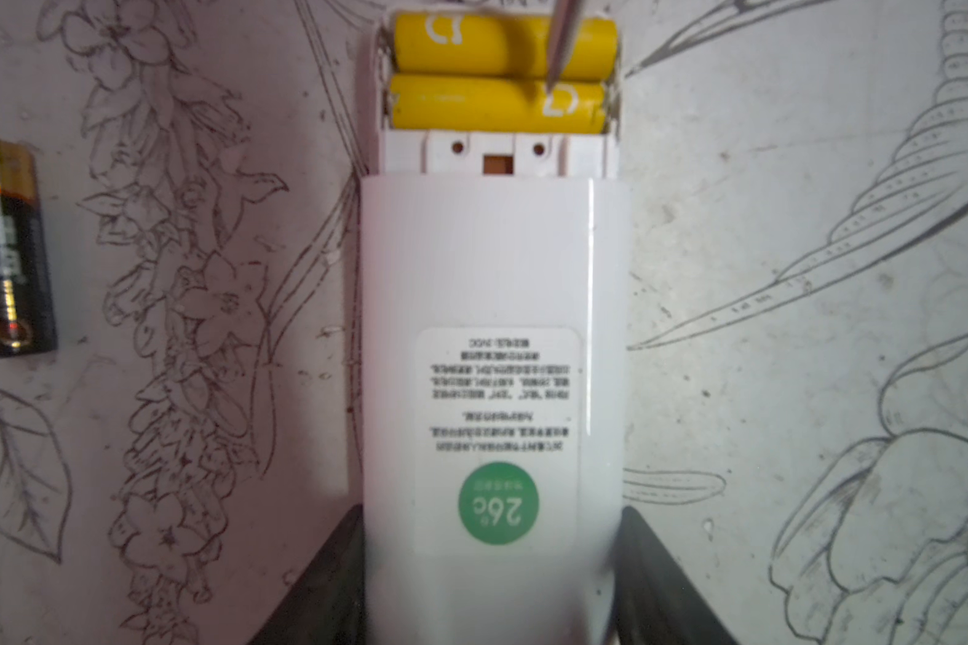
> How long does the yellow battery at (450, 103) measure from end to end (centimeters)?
4.2cm.
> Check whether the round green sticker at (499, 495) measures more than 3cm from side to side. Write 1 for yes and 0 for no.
0
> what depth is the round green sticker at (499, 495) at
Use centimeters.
7.9cm.
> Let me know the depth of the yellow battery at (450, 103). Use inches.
3.1in.
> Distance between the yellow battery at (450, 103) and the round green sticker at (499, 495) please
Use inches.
2.8in.
